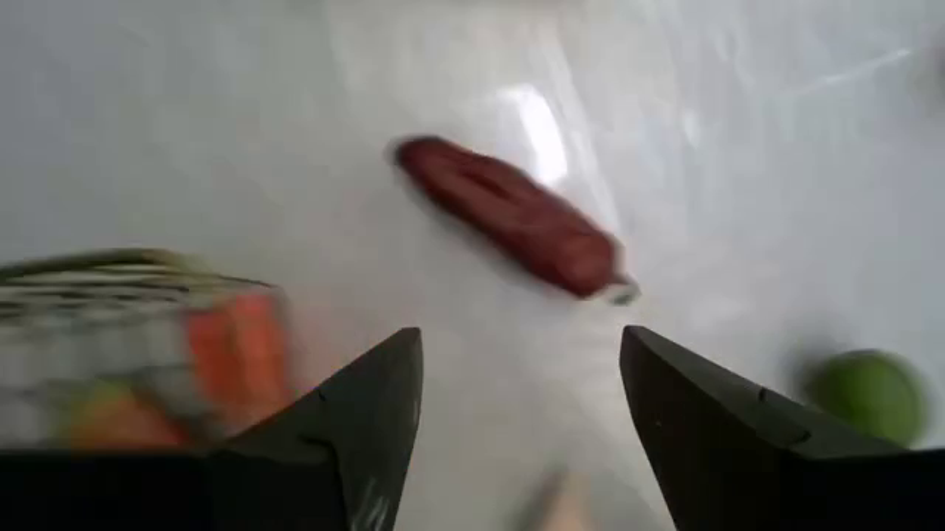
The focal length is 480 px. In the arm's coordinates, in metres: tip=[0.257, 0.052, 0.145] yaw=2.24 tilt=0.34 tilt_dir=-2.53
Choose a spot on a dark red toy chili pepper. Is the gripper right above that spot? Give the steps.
Dark red toy chili pepper: pixel (483, 191)
Spot straight below the gripper: (493, 294)
Offset right in the picture: about -0.006 m
Offset up in the picture: about 0.053 m
Picture right, in the arm's axes = (cos(yaw), sin(yaw)) = (cos(2.24), sin(2.24)) = (-0.620, 0.784)
Picture up, in the arm's axes = (-sin(yaw), cos(yaw)) = (-0.784, -0.620)
Move = offset right * picture right + offset up * picture up = -0.006 * (-0.620, 0.784) + 0.053 * (-0.784, -0.620) = (-0.038, -0.038) m
Target = tip + move = (0.257, 0.052) + (-0.038, -0.038) = (0.219, 0.014) m
Distance to move = sqrt((-0.038)^2 + (-0.038)^2) = 0.054 m
Lined up (within 0.02 m)? 0.054 >= 0.02, so no
